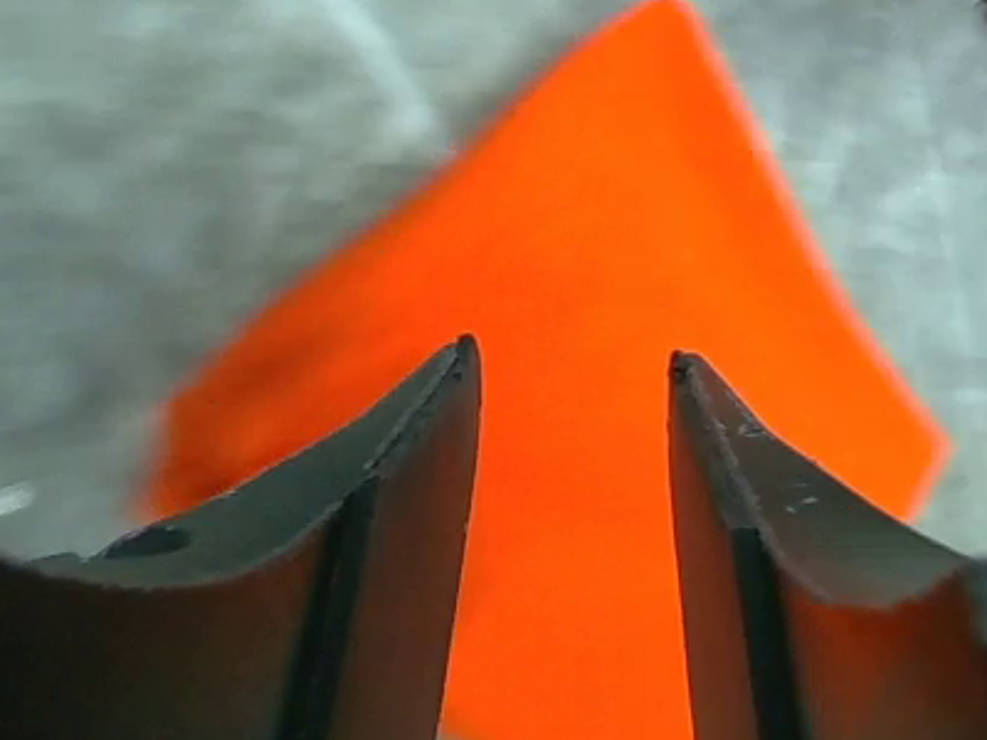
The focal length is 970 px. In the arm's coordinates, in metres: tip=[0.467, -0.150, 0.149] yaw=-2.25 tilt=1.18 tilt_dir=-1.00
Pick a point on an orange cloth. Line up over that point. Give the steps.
Orange cloth: at (610, 230)
Going straight down, the gripper lands at: (307, 392)
Gap right in the image ≈ 0.084 m
Gap up in the image ≈ 0.051 m
Image right, in the arm's axes = (cos(yaw), sin(yaw)) = (cos(-2.25), sin(-2.25)) = (-0.628, -0.778)
Image up, in the arm's axes = (-sin(yaw), cos(yaw)) = (0.778, -0.628)
Move = gap right * image right + gap up * image up = 0.084 * (-0.628, -0.778) + 0.051 * (0.778, -0.628) = (-0.013, -0.097) m
Goal = tip + move = (0.467, -0.150) + (-0.013, -0.097) = (0.454, -0.247) m
Distance to move = sqrt((-0.013)^2 + (-0.097)^2) = 0.098 m
Lined up before moving (within 0.02 m)? 0.098 >= 0.02, so no
